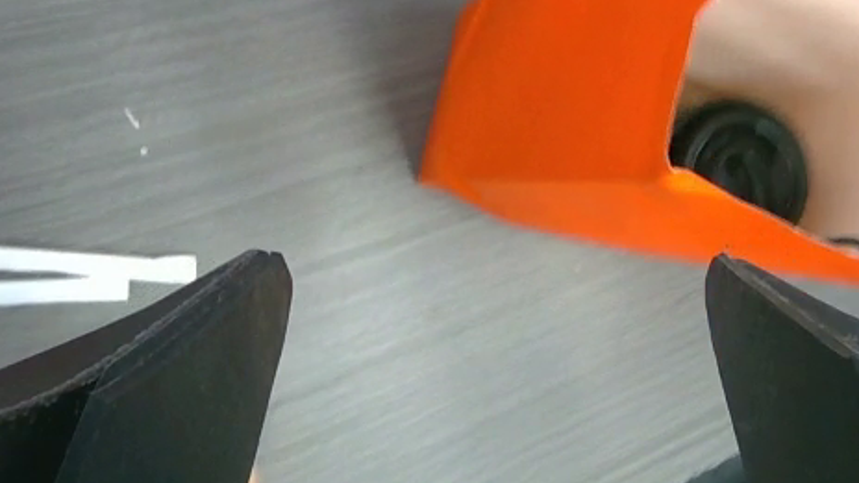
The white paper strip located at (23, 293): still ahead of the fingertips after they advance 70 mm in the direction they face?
yes
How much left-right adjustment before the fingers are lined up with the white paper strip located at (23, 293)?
240 mm left, approximately.
